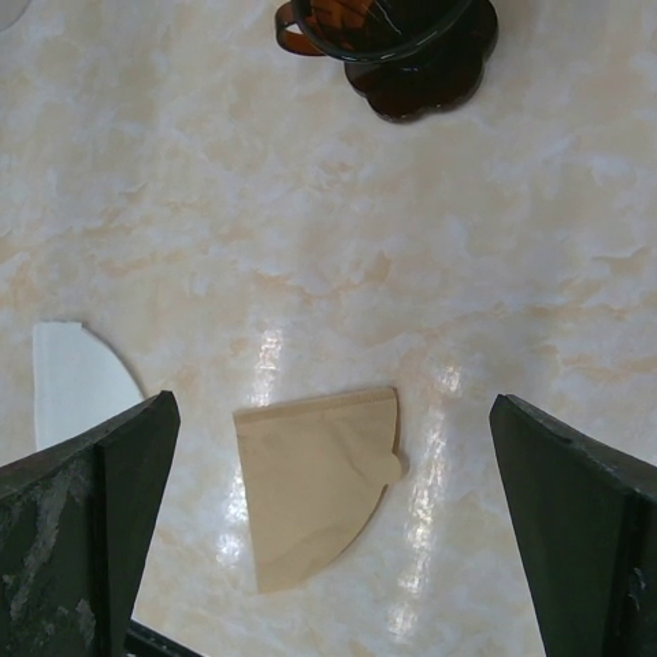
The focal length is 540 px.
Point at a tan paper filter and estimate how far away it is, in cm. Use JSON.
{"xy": [318, 459], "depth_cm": 33.9}
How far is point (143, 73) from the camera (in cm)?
42.8
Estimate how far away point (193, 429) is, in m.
0.378
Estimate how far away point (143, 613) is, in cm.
37.8
